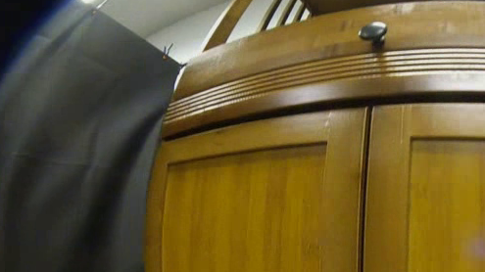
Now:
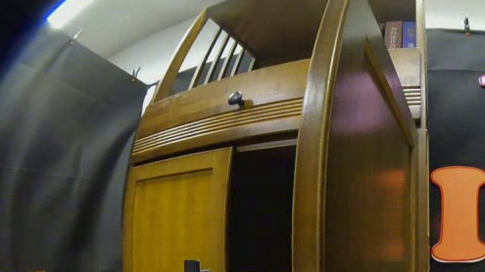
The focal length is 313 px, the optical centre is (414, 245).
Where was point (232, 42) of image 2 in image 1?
[299, 6]
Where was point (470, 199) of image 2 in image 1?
out of view
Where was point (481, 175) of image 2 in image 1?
out of view
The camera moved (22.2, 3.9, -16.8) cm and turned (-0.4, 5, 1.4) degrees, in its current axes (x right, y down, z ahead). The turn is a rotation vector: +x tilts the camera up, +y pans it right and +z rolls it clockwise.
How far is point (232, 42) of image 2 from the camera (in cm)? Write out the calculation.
Same point in image 1: (299, 6)
Lens distortion: too large to triangulate
Depth by eye ≈ 69.6 cm
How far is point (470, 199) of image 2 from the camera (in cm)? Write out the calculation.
Same point in image 1: out of view, so can't triangulate
Depth by eye ≈ 95.6 cm
